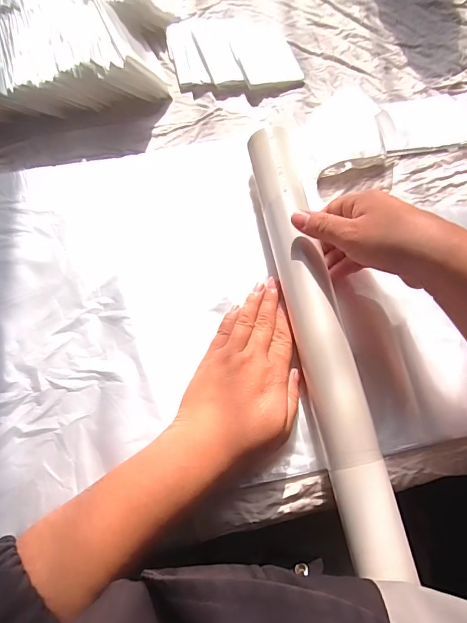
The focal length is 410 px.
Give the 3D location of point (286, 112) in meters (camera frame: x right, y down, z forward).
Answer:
(0.055, -0.205, 0.419)

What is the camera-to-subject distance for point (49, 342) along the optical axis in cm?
33.1

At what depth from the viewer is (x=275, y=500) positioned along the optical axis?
0.994 feet

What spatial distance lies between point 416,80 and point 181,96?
0.25 metres

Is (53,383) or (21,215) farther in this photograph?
(21,215)

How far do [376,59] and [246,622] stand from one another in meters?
0.52

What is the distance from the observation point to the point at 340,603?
139 millimetres

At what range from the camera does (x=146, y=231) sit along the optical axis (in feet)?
1.24

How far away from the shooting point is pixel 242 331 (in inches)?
12.84

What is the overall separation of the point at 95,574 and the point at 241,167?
1.118 feet

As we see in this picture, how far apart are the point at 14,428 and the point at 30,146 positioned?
0.872 ft

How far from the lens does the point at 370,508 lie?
10.67 inches

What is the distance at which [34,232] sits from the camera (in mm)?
365

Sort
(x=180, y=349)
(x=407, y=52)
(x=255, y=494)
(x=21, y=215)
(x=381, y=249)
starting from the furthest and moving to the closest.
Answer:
1. (x=407, y=52)
2. (x=21, y=215)
3. (x=180, y=349)
4. (x=255, y=494)
5. (x=381, y=249)

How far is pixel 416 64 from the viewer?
1.476ft

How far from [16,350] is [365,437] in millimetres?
277

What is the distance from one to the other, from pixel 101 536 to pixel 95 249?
232mm

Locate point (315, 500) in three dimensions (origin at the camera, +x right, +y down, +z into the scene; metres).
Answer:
(0.062, 0.142, 0.307)

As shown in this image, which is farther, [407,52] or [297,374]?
[407,52]

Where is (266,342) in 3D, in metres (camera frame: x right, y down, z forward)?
(0.026, 0.024, 0.322)

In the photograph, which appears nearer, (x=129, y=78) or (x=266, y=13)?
(x=129, y=78)

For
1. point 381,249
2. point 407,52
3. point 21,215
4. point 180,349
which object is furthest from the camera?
point 407,52

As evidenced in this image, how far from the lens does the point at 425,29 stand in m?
0.47
